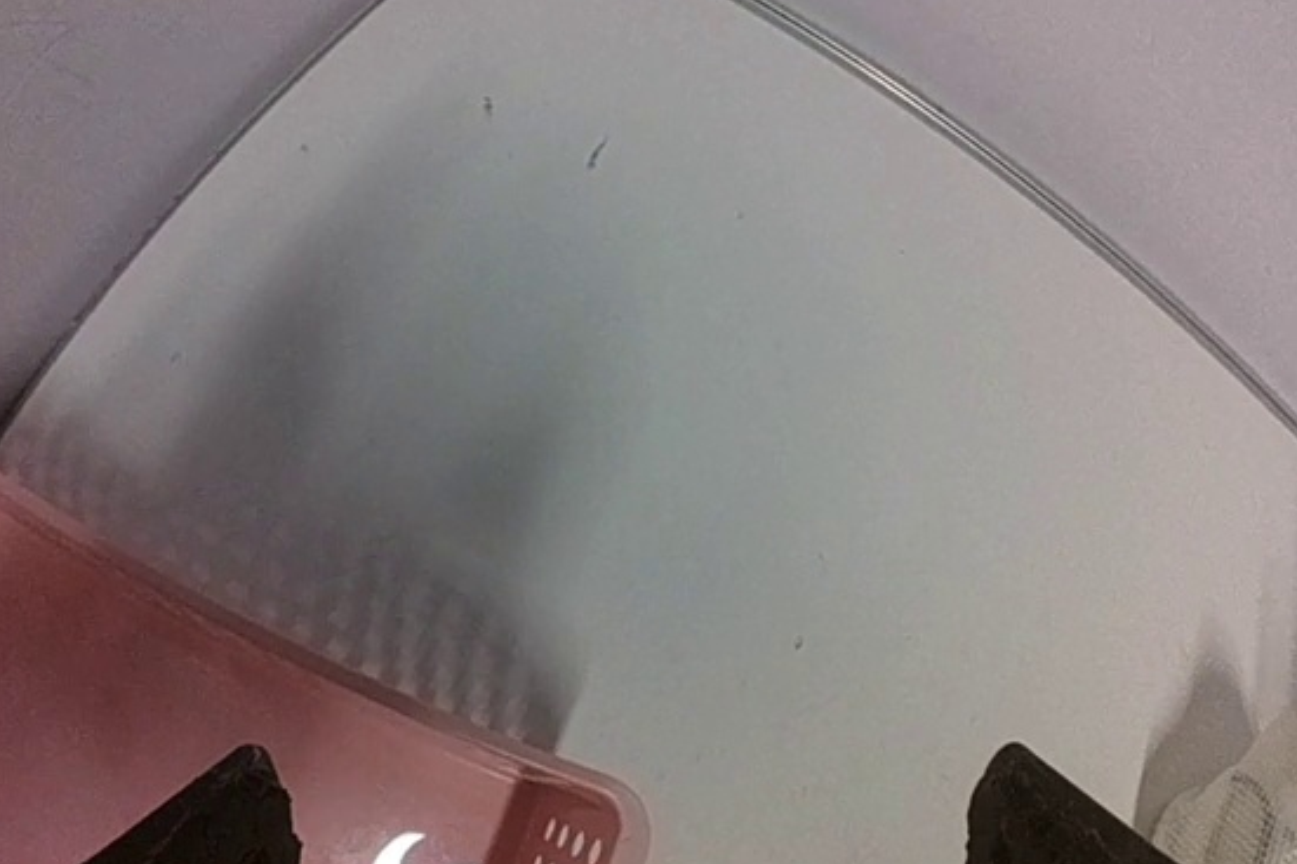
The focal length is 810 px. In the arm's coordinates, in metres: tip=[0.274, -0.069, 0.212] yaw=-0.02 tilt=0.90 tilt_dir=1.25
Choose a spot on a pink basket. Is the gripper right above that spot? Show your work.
Pink basket: pixel (76, 688)
Going straight down, the gripper lands at: (433, 744)
Offset right in the image ~ -0.139 m
Offset up in the image ~ 0.004 m
Image right, in the arm's axes = (cos(yaw), sin(yaw)) = (cos(-0.02), sin(-0.02)) = (1.000, -0.020)
Image up, in the arm's axes = (-sin(yaw), cos(yaw)) = (0.020, 1.000)
Move = offset right * image right + offset up * image up = -0.139 * (1.000, -0.020) + 0.004 * (0.020, 1.000) = (-0.139, 0.007) m
New position = tip + move = (0.274, -0.069) + (-0.139, 0.007) = (0.135, -0.062) m
Length of the move = sqrt((-0.139)**2 + 0.007**2) = 0.139 m
Lined up (within 0.02 m)? 0.139 >= 0.02, so no
